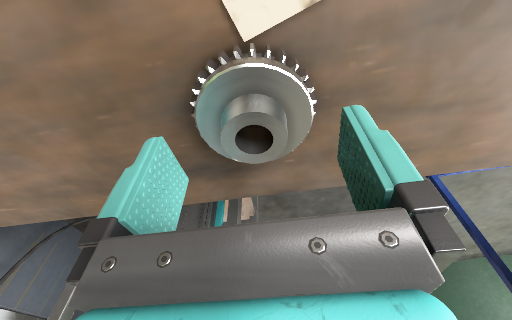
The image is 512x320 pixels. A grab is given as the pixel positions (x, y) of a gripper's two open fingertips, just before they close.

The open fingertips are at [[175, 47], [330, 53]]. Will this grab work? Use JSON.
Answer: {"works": false, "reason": "slips"}

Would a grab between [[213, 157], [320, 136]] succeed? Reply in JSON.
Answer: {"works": false, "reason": "slips"}

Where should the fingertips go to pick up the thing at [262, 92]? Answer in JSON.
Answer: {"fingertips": [[190, 110], [317, 110]]}

